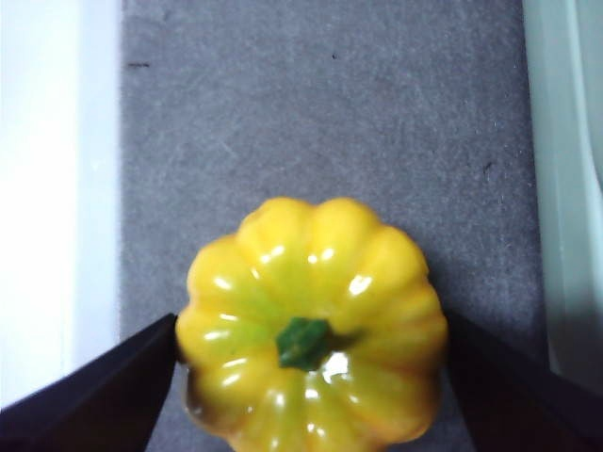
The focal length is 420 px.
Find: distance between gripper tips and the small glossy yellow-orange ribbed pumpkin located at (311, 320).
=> 2.5 centimetres
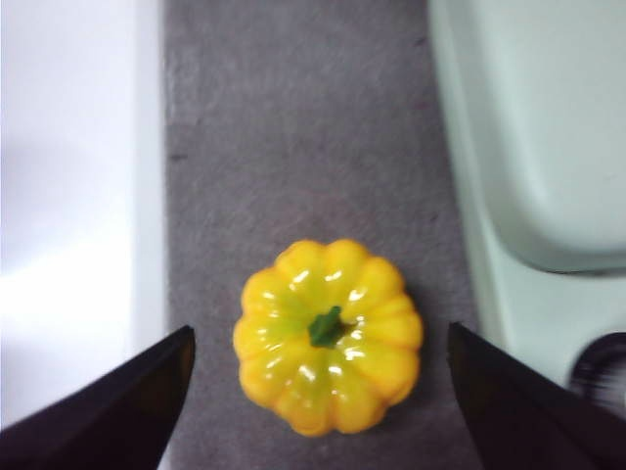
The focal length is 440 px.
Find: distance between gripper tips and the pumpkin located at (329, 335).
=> 4.3 centimetres
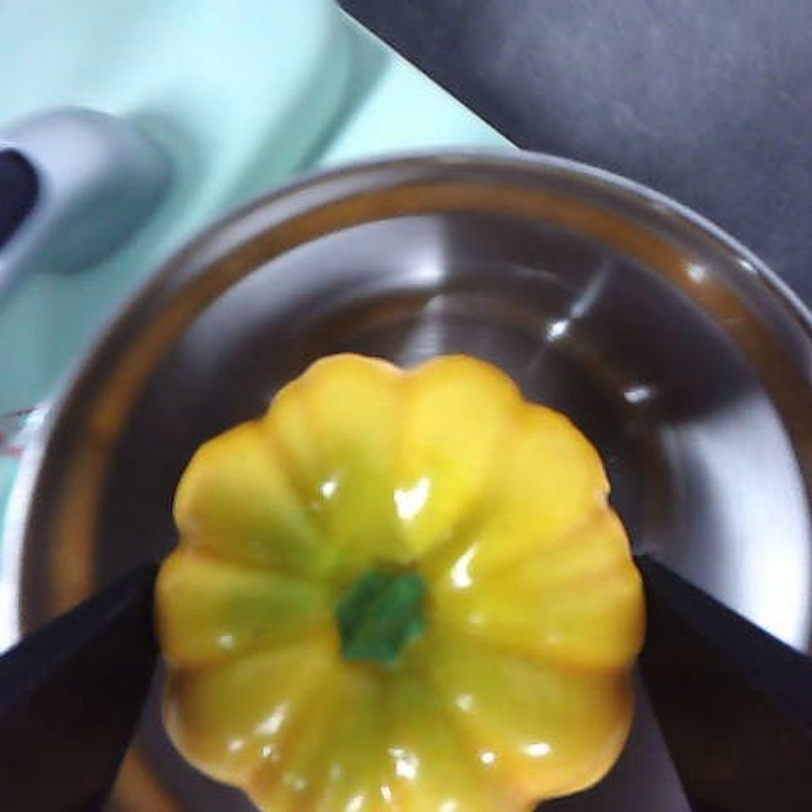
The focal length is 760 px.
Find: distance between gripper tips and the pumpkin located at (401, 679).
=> 2.9 centimetres
